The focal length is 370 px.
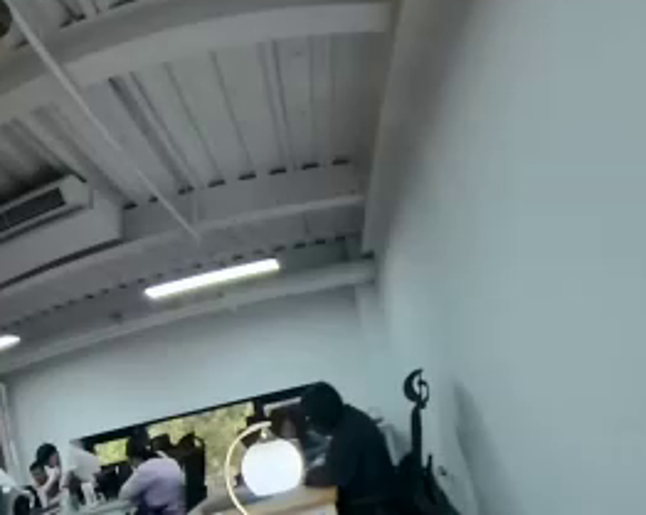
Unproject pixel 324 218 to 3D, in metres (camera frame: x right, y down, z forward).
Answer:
(0.010, -0.404, 4.060)

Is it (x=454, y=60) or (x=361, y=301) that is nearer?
(x=454, y=60)

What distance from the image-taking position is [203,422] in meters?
4.325

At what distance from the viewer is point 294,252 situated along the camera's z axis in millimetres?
4688

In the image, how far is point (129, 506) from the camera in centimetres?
234.8

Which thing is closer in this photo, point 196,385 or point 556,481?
point 556,481

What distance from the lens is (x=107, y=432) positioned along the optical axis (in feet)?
14.382

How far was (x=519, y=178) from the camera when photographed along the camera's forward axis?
38.34 inches

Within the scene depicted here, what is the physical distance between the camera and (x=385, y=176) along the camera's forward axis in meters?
2.726

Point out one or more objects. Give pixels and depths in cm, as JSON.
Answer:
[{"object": "lamp", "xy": [267, 469], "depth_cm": 74.9}]

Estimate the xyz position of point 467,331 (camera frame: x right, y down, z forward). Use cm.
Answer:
(60.9, 29.8, 149.8)

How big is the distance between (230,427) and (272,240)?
2.233 m

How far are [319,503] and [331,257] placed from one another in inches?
136.51

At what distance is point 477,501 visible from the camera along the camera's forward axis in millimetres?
1582

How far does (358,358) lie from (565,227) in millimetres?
3829

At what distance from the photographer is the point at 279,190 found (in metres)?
3.146

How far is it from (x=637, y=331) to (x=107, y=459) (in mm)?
5608

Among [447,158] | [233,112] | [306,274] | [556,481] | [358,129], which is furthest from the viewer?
[306,274]
